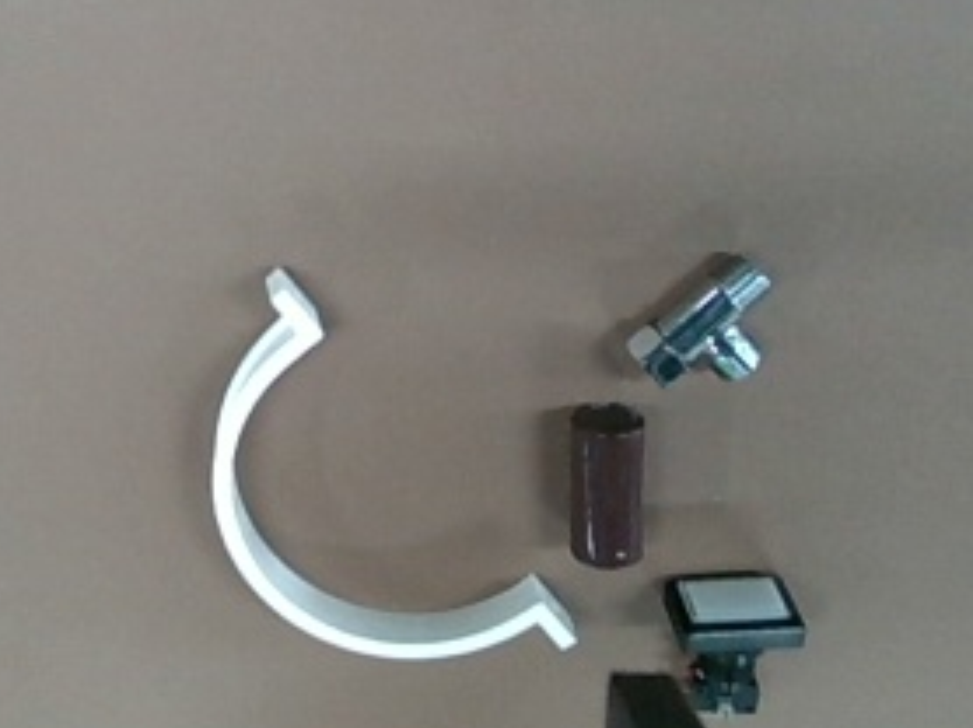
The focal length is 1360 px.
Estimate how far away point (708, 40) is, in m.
0.512
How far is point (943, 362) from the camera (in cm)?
55.0
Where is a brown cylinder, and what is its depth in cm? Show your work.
Location: (603, 432)
Edges: (607, 404), (607, 565)
Size in the image = 565 - 404 = 161 px
Actual size ≈ 6.5 cm
Depth = focal length × actual size / size in the image = 1360 × 6.5 / 161 = 54.9 cm
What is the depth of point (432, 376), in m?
0.552
